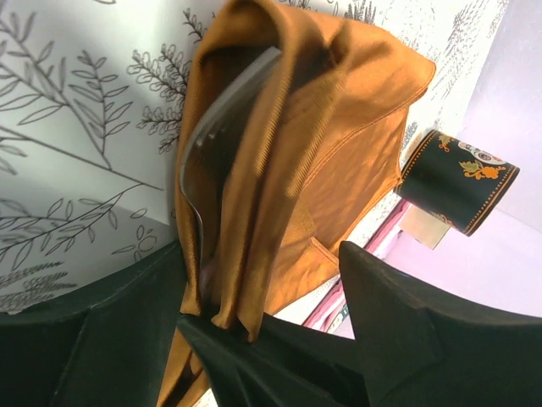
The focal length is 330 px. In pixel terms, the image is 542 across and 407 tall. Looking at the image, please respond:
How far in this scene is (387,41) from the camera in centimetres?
14.7

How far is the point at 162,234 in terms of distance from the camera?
13.7 centimetres

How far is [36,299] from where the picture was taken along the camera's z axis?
107 millimetres

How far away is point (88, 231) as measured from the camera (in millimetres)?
107

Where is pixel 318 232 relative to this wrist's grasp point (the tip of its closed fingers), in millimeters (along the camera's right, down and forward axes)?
(51, 6, 156)

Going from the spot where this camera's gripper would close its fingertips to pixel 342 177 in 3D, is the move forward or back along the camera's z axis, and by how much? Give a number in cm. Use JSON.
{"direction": "forward", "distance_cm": 11.8}

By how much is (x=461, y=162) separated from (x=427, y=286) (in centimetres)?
37.6

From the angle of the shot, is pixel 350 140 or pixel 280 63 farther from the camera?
pixel 350 140

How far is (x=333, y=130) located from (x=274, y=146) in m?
0.09

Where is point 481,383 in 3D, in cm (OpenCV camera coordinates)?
(3.7, 3.0, 5.5)

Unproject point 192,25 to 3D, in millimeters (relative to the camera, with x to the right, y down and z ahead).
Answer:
(-20, -52, 94)

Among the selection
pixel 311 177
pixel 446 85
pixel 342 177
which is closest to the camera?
pixel 311 177

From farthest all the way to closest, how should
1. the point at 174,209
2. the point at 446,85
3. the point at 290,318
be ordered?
the point at 290,318, the point at 446,85, the point at 174,209

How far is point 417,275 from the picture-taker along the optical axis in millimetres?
859

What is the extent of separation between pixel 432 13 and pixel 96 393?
27.3cm

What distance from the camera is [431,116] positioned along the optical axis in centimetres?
39.2

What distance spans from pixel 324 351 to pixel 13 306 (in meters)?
0.13

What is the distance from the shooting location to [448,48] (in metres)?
0.29

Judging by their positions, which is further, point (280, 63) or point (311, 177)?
point (311, 177)

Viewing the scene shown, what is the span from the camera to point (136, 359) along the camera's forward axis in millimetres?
92

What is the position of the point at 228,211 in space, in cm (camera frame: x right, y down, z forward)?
(-1.3, 0.2, 12.4)

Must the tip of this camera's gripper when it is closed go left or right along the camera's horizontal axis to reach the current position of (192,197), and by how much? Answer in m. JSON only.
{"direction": "left", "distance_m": 0.026}

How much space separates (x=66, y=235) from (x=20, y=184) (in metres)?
0.02

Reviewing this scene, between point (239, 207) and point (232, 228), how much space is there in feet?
0.03

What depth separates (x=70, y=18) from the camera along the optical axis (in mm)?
72

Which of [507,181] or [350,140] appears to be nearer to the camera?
[350,140]

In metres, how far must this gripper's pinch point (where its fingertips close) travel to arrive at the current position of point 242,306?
0.03
